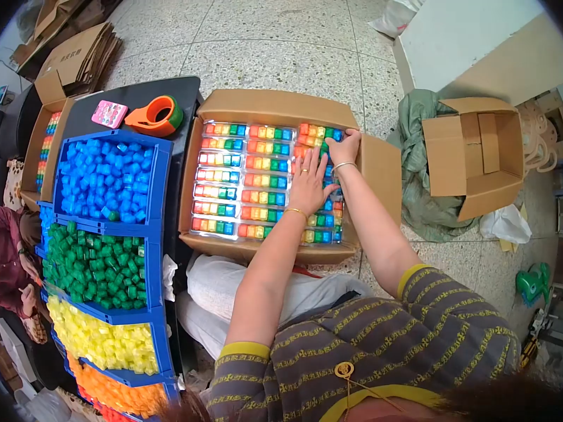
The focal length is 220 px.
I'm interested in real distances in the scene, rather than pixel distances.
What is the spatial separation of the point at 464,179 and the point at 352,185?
552mm

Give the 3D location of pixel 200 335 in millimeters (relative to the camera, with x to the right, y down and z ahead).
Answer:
(-222, 340, 489)

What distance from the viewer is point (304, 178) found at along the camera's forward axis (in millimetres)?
518

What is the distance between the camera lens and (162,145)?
39.9 centimetres

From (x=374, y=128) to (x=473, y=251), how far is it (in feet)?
3.21

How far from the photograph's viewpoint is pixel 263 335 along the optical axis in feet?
0.87

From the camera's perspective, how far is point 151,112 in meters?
0.41

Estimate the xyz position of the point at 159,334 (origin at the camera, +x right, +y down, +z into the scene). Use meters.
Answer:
(-0.289, 0.293, 0.391)

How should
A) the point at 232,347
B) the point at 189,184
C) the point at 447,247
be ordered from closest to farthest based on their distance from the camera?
the point at 232,347 → the point at 189,184 → the point at 447,247

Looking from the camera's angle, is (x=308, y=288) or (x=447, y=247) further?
(x=447, y=247)

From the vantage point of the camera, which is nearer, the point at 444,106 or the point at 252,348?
the point at 252,348

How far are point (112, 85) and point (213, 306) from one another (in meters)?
1.32

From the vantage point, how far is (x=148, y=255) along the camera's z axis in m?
0.39

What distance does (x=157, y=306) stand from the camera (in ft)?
1.29

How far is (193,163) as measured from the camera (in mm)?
500

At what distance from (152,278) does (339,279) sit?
43.3cm

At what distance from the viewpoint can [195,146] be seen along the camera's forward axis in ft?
1.62

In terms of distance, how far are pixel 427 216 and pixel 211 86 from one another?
1.20 metres

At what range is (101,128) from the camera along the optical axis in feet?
1.40

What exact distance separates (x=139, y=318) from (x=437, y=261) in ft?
4.28

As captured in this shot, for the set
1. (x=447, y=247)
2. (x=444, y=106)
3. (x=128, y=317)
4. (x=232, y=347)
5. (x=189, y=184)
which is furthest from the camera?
(x=447, y=247)

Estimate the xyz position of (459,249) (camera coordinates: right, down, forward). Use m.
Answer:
(1.039, 0.224, 0.926)

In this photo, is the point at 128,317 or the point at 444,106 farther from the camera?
the point at 444,106
